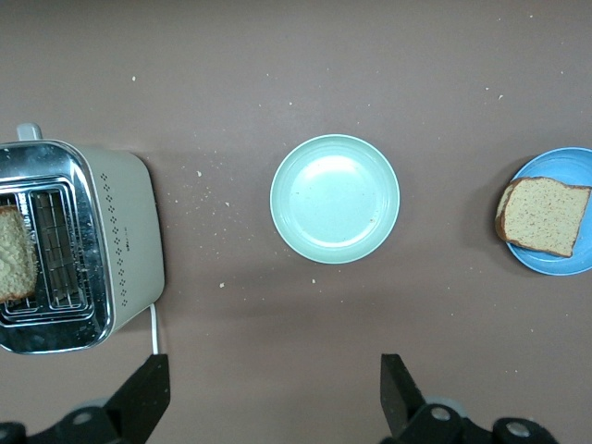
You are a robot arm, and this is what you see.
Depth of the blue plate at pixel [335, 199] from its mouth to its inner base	17 mm
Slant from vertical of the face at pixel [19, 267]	19°
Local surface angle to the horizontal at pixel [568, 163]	12°
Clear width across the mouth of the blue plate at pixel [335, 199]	186 mm
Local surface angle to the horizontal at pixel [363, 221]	1°
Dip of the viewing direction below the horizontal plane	83°
